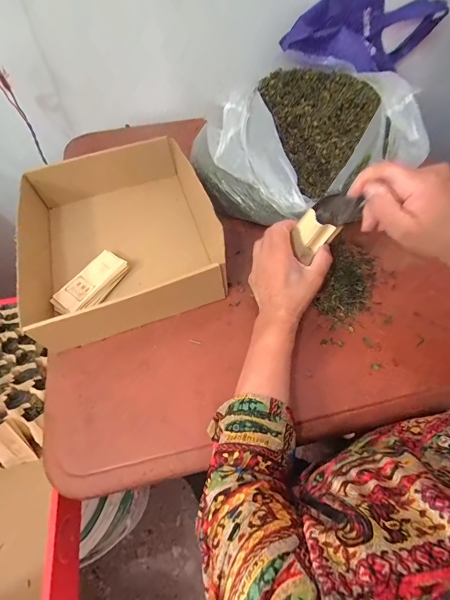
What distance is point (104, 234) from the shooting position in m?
0.552

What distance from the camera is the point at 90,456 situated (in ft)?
1.296

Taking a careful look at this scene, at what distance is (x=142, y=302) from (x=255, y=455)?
0.270 m

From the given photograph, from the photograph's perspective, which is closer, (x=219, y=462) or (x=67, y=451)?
(x=219, y=462)

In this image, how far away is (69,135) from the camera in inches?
29.53

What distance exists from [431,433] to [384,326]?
0.186m

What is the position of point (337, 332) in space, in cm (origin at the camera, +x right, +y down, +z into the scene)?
(15.7, 4.5, 44.7)

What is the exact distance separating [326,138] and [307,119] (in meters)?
0.049

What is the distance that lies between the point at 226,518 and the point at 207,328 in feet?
0.791

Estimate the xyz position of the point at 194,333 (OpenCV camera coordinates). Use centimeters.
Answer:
(-4.4, 4.9, 46.1)

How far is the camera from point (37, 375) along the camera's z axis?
522 mm

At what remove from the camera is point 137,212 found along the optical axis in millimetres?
570

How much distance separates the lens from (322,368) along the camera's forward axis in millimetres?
437

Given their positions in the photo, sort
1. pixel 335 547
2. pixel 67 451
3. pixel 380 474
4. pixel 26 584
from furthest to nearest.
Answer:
pixel 26 584, pixel 67 451, pixel 380 474, pixel 335 547

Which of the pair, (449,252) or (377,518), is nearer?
(377,518)

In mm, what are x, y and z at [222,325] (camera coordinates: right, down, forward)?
(-4, 37, 465)

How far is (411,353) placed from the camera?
43.4 centimetres

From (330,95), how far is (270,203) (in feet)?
0.829

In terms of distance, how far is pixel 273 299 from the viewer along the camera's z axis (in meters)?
0.396

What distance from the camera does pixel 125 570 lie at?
870 mm

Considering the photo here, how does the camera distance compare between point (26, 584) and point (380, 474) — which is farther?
point (26, 584)

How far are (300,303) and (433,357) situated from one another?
208 mm

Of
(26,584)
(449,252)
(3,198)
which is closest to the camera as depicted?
(449,252)
